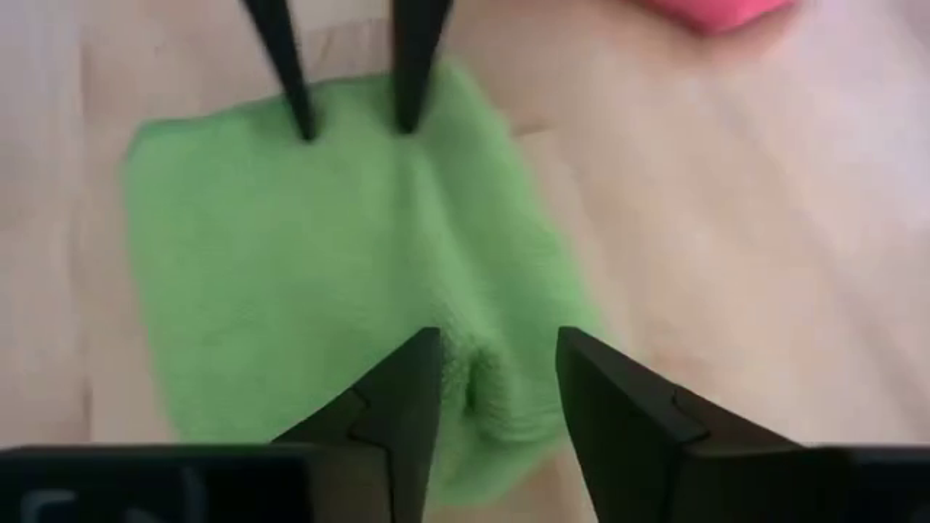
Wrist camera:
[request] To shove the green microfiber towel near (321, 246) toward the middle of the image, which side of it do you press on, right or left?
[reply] Left.
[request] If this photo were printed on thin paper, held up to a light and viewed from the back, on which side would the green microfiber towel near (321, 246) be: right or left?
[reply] Right.
